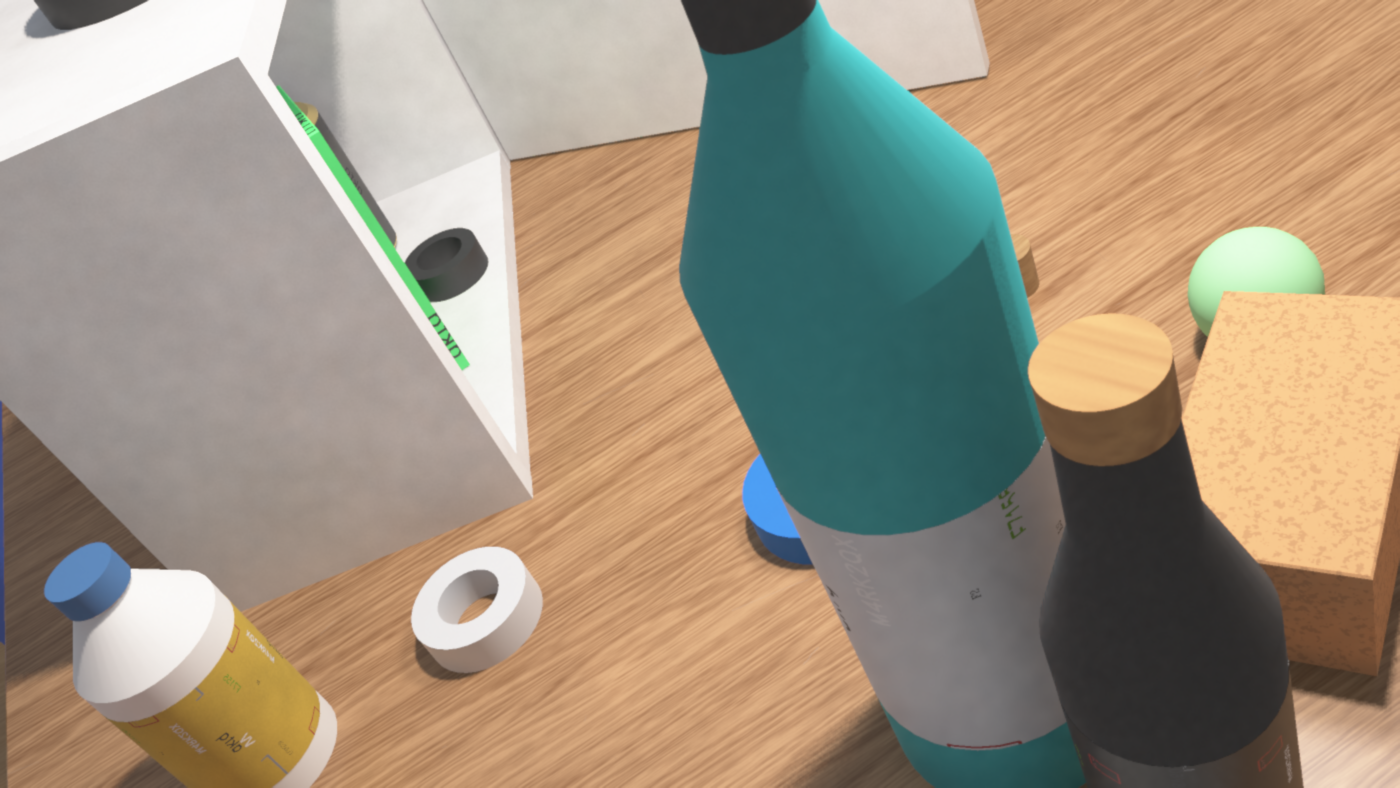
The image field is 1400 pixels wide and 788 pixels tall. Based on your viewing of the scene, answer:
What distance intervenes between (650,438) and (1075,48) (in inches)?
14.40

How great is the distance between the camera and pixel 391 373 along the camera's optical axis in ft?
2.019

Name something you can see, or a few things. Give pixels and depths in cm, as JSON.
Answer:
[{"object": "box", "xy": [1307, 459], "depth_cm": 45.5}]

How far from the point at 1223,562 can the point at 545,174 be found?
688mm

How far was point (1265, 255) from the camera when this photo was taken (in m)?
0.538

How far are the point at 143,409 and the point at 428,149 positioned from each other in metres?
0.377

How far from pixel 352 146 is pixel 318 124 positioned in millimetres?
98

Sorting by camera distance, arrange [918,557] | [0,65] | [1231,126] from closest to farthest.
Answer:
[918,557] < [0,65] < [1231,126]

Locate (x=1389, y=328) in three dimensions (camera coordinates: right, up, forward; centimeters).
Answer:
(25.6, 2.4, 48.3)

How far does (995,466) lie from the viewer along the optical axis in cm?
35.8

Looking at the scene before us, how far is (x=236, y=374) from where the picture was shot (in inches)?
23.74

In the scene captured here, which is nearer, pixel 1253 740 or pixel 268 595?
pixel 1253 740

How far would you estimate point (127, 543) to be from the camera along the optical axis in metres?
0.783

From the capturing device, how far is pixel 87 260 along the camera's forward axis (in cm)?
55.6

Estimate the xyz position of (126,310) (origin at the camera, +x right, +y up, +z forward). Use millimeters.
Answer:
(-252, 37, 573)

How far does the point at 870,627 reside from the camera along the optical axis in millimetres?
410

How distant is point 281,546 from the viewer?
67.3cm

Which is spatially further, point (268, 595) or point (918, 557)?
point (268, 595)
